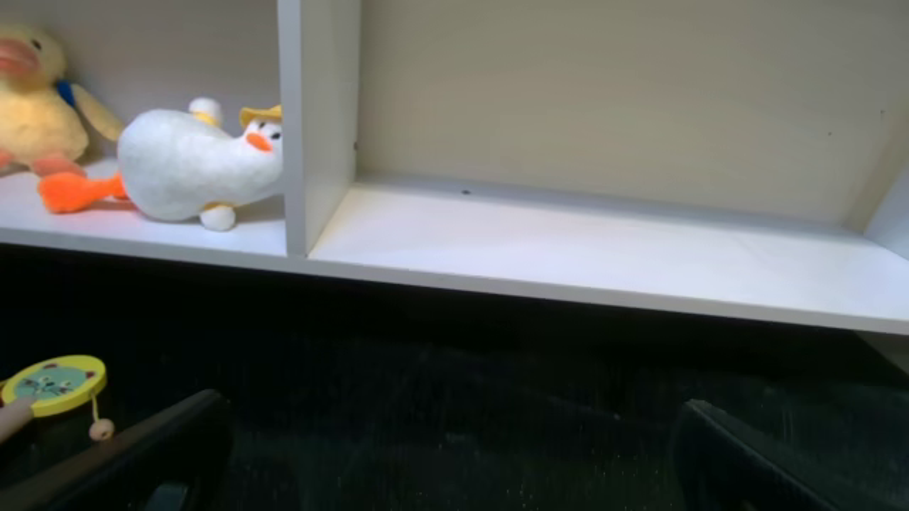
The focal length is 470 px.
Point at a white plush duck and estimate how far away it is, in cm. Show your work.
Location: (196, 172)
Edges: (156, 218), (168, 110)
Size in the image = sqrt((168 - 156)^2 + (218 - 110)^2) = 109 px
Actual size ≈ 7.3 cm
Distance from the camera = focal length * actual size / size in the image = 470 * 7.3 / 109 = 31.5 cm
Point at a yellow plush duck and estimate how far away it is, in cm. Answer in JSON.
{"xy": [43, 132], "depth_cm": 34.8}
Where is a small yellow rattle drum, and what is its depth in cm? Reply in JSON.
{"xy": [54, 385], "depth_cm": 28.2}
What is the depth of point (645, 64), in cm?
43.2
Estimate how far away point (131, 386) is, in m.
0.304
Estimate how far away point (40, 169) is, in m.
0.347
